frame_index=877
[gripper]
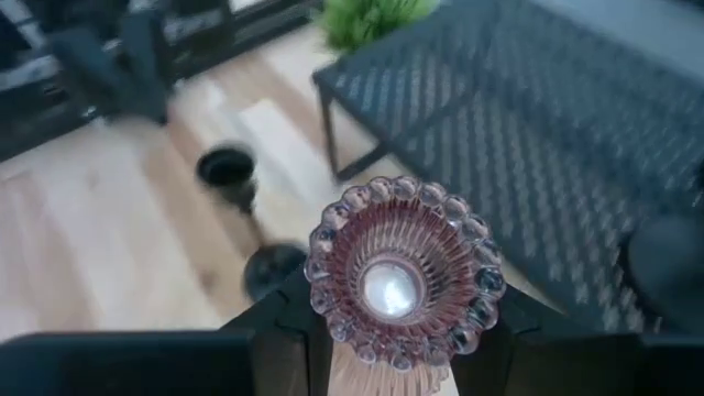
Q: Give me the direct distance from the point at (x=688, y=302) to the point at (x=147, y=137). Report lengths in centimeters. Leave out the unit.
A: 49.7
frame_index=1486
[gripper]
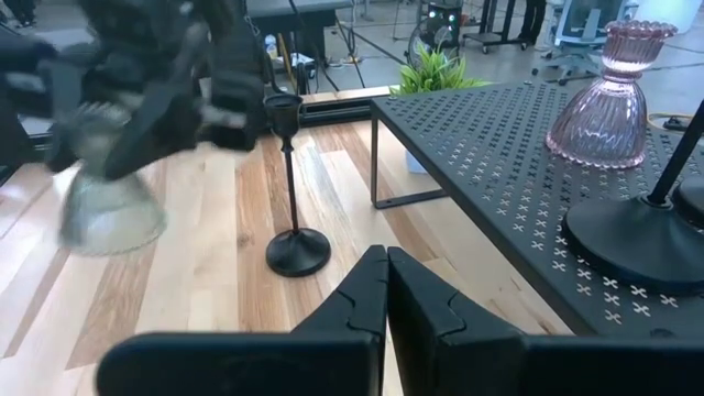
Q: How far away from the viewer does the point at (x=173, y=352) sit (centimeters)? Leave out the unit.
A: 3.5
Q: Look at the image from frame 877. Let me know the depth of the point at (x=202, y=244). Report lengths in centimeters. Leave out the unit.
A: 35.3
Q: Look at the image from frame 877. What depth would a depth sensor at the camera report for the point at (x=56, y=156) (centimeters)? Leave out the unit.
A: 41.7
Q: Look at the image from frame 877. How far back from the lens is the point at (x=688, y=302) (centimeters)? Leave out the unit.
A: 16.6
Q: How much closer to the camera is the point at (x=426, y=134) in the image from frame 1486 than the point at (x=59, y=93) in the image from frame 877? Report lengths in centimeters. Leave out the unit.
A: 14.0
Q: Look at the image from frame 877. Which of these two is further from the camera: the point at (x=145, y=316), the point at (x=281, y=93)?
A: point at (x=281, y=93)
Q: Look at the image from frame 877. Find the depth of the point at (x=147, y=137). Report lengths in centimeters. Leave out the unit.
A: 43.0
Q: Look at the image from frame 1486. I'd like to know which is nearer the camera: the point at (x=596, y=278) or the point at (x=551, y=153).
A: point at (x=596, y=278)
